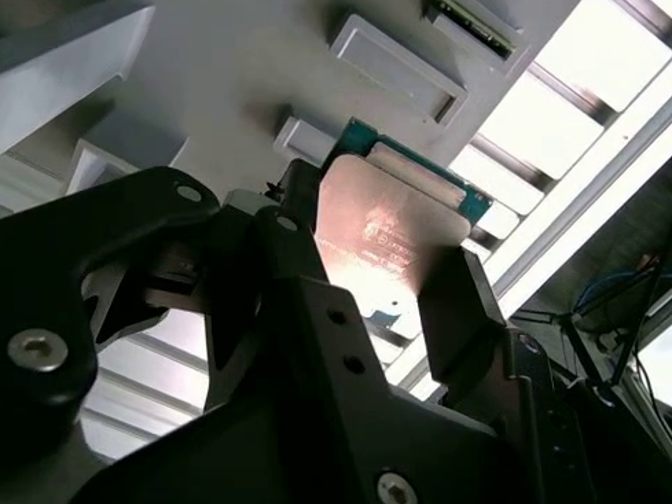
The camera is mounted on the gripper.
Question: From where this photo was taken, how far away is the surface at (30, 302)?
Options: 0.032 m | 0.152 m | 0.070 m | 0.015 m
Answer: 0.070 m

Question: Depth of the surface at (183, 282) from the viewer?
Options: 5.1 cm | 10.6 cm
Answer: 10.6 cm

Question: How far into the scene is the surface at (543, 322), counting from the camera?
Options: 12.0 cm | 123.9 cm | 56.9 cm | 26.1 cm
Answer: 123.9 cm

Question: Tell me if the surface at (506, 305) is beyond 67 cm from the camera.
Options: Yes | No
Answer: No

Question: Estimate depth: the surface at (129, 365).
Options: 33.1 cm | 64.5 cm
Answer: 33.1 cm

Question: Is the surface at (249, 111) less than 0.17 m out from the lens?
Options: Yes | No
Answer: No

